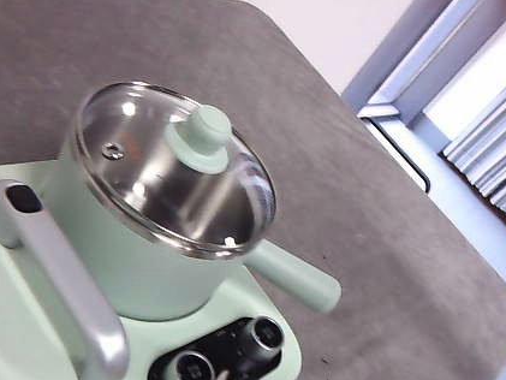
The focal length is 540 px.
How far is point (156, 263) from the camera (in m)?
0.350
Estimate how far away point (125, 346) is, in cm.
30.1
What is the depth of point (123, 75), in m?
0.687
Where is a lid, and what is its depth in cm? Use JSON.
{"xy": [164, 158], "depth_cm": 36.7}
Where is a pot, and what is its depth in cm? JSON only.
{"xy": [153, 243], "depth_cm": 33.7}
